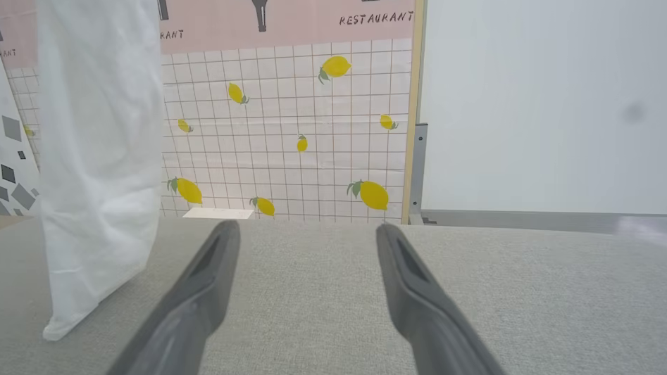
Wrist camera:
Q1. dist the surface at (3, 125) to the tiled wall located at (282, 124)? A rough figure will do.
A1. I get 39 inches.

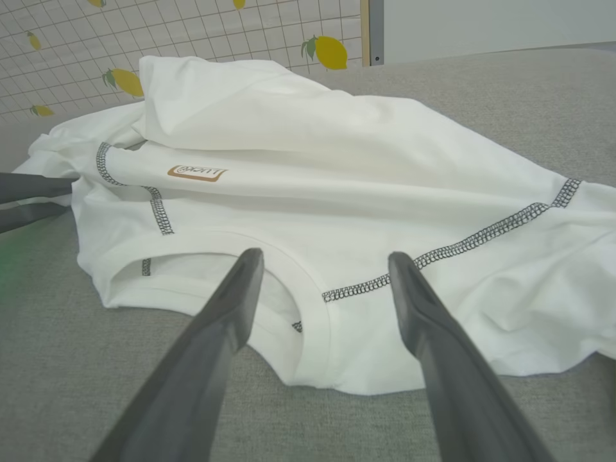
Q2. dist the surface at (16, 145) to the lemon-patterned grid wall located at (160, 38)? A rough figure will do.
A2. I get 23 inches.

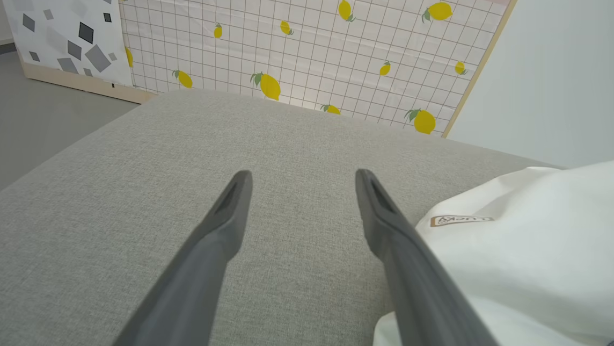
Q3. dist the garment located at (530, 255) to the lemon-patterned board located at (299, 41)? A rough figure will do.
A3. I get 34 inches.

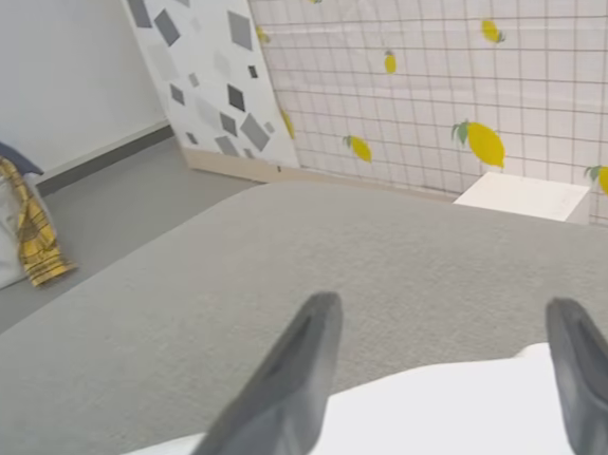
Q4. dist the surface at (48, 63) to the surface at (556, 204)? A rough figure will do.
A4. I get 67 inches.

